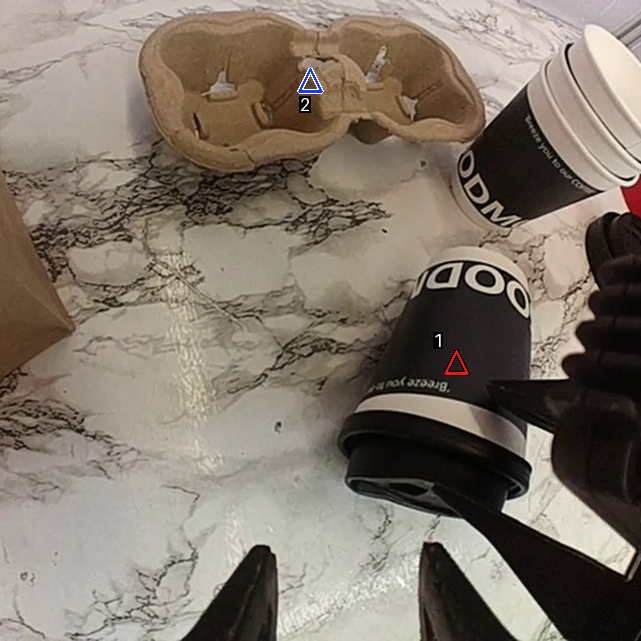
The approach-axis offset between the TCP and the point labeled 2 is 19.4 cm.
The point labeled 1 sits 10.6 cm from the gripper's fingertips.
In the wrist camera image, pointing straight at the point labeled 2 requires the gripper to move up.
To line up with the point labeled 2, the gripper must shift left.
